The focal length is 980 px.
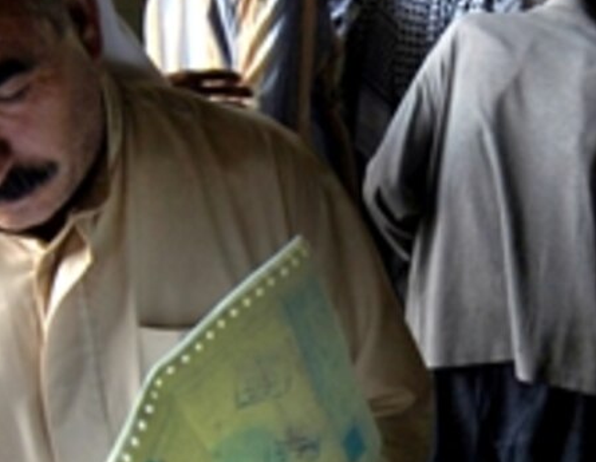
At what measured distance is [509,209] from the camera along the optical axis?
5.76 feet

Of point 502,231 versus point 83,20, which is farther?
point 502,231

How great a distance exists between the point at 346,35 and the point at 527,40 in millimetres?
1144

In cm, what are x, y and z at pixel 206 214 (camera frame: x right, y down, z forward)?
(-8, -1, 90)

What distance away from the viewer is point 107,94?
0.89 metres

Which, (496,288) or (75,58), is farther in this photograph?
(496,288)

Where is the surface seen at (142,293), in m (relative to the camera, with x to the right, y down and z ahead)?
(-0.14, 0.06, 0.87)

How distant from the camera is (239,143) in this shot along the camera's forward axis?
3.09 feet

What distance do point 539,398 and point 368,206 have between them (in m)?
0.49

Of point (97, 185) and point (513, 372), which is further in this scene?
point (513, 372)

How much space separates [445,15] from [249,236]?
184 centimetres

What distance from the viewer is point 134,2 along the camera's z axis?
4.82 m

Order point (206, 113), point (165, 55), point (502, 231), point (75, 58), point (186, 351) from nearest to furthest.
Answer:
point (186, 351) < point (75, 58) < point (206, 113) < point (502, 231) < point (165, 55)

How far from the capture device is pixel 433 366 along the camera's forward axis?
1849mm

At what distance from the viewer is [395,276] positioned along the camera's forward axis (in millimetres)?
2463

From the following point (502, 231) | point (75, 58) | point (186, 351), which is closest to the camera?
point (186, 351)

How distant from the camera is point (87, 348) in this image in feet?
2.76

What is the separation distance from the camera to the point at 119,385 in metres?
0.84

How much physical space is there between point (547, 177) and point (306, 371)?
1.14 m

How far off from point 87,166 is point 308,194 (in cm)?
22

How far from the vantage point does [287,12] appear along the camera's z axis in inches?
81.2

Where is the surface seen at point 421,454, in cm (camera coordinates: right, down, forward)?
(13, 23, 100)

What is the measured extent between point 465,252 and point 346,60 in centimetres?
111
